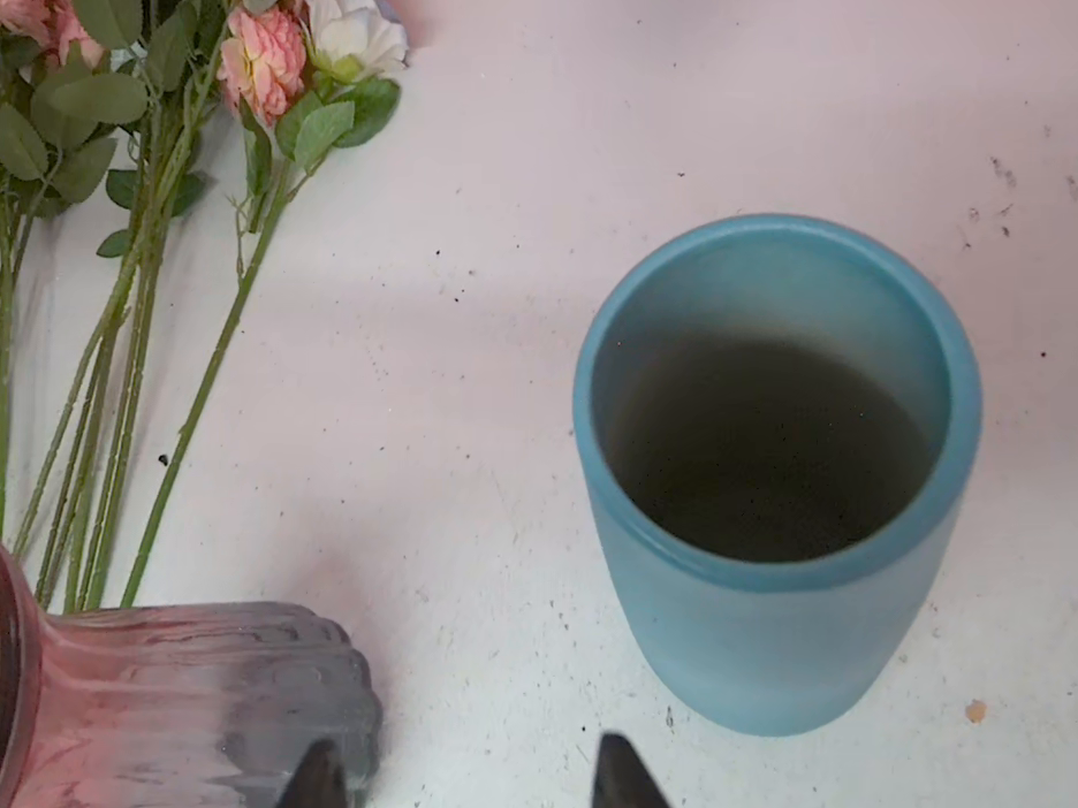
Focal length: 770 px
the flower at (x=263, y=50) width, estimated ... 51 mm
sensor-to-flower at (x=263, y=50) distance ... 487 mm
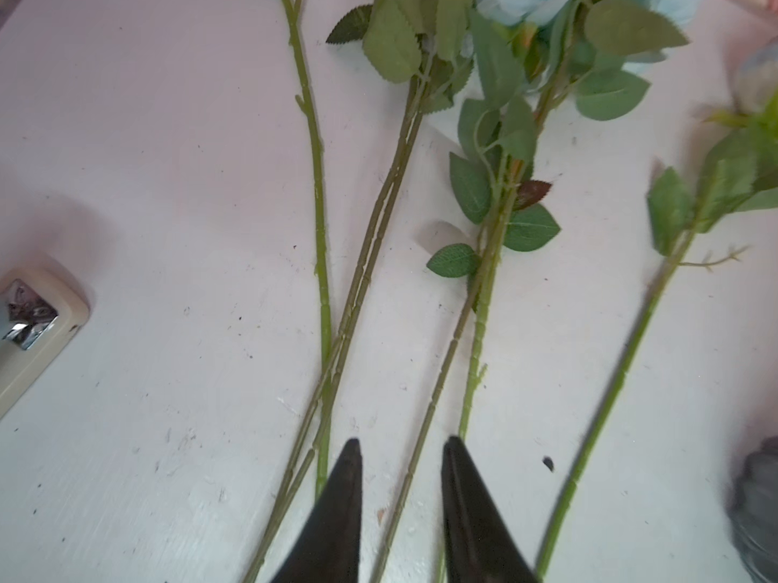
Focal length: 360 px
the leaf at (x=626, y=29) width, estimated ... 24 mm
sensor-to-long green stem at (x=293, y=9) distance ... 223 mm
